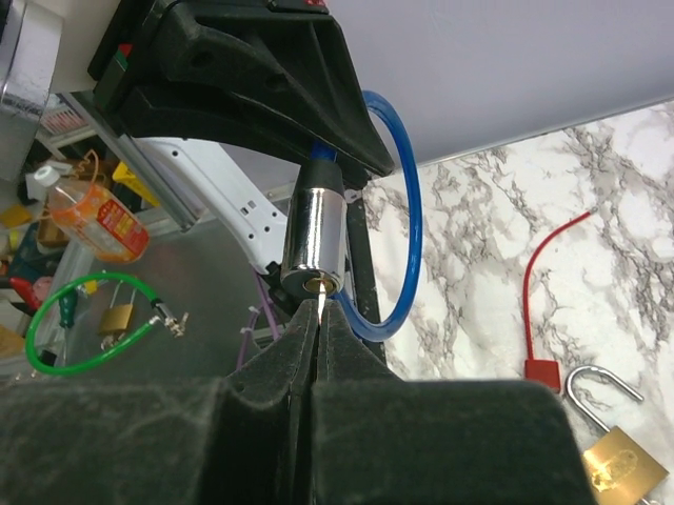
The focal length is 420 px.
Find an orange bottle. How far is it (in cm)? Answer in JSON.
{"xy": [85, 209], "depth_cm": 65.3}
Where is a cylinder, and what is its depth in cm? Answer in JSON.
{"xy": [314, 251], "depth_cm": 15.3}
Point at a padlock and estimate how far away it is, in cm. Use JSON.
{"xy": [623, 472], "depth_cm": 36.1}
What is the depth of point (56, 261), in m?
1.87
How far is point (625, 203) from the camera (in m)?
0.54
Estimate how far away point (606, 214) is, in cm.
53.8
